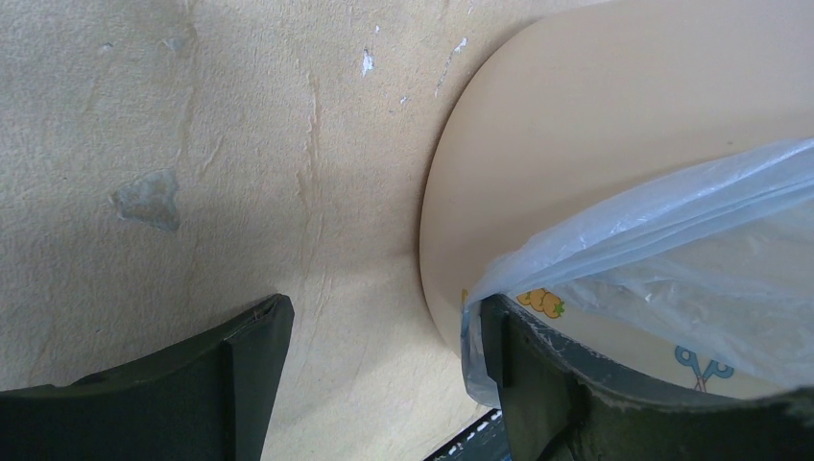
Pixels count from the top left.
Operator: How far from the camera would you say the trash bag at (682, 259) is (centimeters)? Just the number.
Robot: 11.9
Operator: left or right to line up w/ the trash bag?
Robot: right
